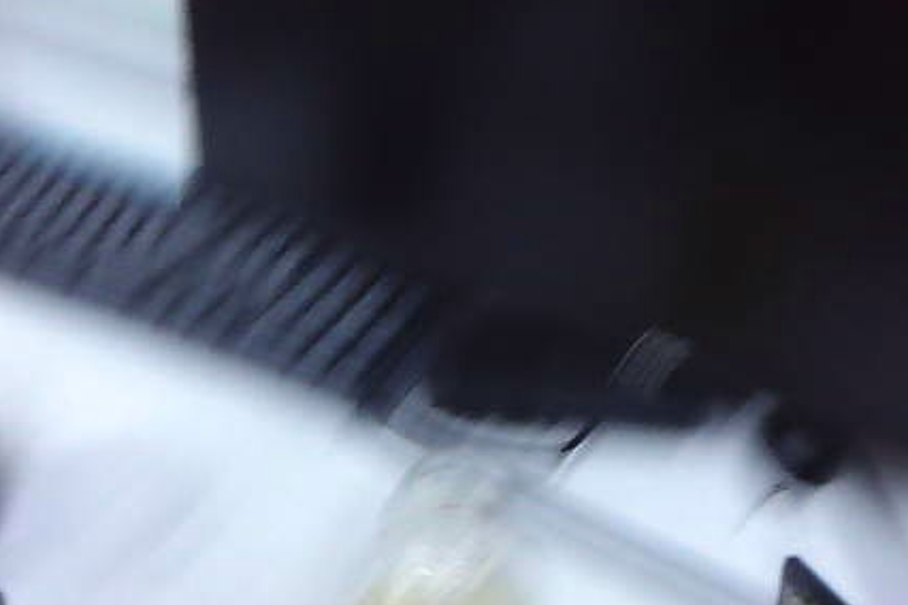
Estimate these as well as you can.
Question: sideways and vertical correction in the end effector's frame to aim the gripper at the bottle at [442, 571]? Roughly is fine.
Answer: Left 2cm; down 29cm.

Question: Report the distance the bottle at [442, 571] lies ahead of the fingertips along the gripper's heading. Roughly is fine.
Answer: Approximately 22cm.

